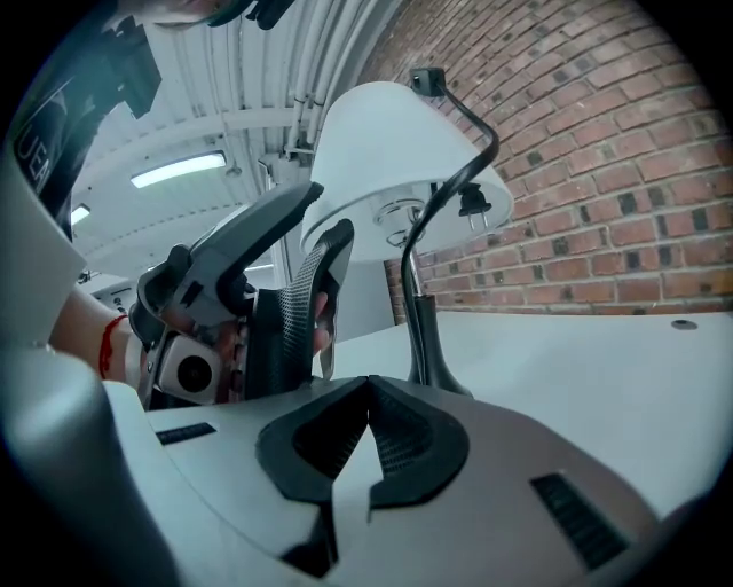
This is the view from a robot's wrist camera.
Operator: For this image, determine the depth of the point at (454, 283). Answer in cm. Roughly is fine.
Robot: 62
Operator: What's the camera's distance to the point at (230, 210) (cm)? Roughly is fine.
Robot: 262
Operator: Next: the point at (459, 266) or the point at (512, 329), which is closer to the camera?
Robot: point at (512, 329)
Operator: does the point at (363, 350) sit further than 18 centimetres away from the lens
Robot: yes
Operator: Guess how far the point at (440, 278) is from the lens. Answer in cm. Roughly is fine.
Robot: 69
